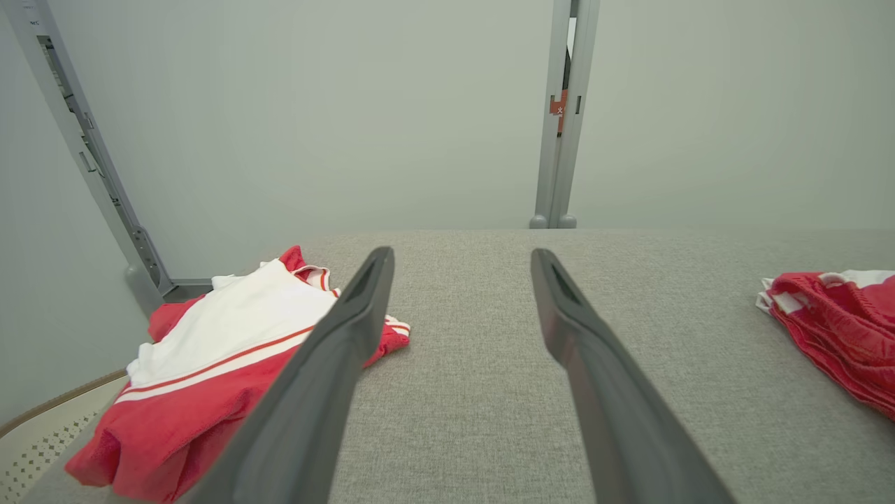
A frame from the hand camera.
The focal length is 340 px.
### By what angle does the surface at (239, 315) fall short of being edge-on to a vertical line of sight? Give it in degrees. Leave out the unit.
77

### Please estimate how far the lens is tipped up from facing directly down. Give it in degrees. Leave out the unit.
59

